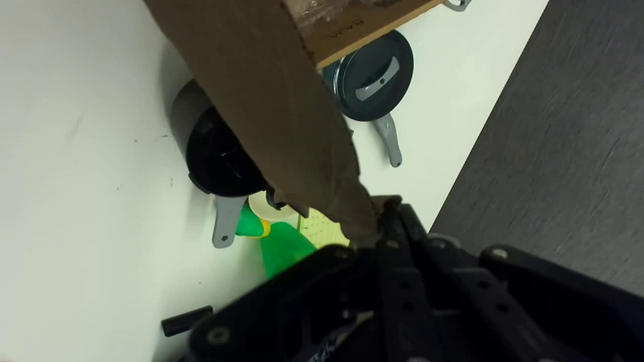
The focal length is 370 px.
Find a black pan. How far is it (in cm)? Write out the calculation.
Position in the image: (224, 174)
Edge pixels: (191, 81), (239, 213)
Span in pixels = √((239 − 191)² + (213 − 81)²) = 140 px
Real span ≈ 14.1 cm
Distance = focal length × real span / span in pixels = 370 × 14.1 / 140 = 37.3 cm
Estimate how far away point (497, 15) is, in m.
0.512
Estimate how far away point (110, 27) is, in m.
0.330
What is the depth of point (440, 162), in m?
0.615
